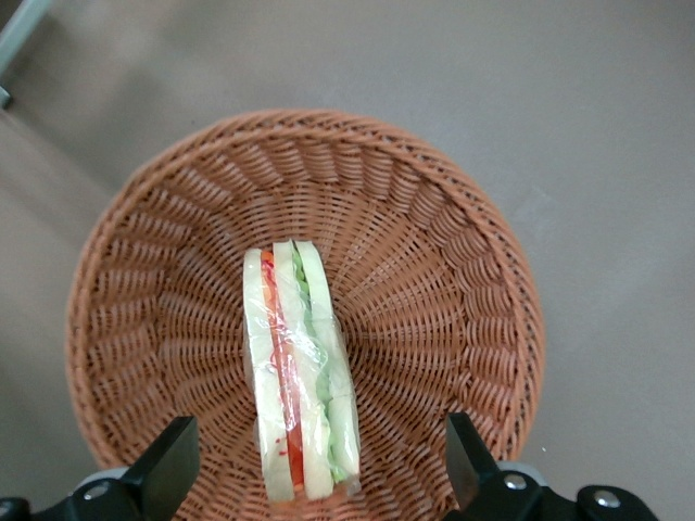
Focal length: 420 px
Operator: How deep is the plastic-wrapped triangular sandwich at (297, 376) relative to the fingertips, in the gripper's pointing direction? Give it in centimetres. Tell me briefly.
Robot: Approximately 5.0 centimeters.
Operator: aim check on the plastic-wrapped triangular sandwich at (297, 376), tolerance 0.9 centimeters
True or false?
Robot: false
